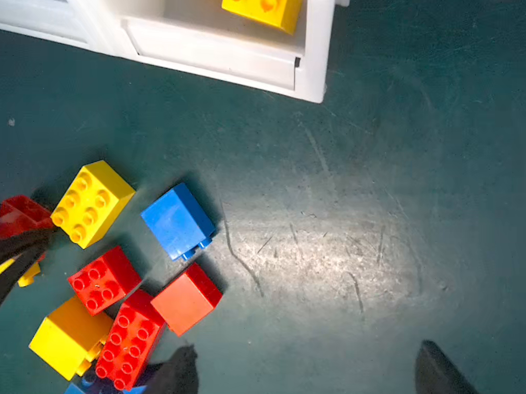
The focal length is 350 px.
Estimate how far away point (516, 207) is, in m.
0.21
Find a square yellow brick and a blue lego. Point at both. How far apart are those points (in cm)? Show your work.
Square yellow brick: at (66, 343), depth ≈ 24.6 cm
Blue lego: at (177, 220), depth ≈ 23.3 cm
Difference in the image plane ≈ 11.8 cm
Depth difference = 24.6 - 23.3 = 1.3 cm
Distance = sqrt(difference in the image plane^2 + depth difference^2) = sqrt(11.8^2 + 1.3^2) = 11.9 cm
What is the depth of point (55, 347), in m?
0.25
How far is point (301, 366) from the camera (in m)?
0.26
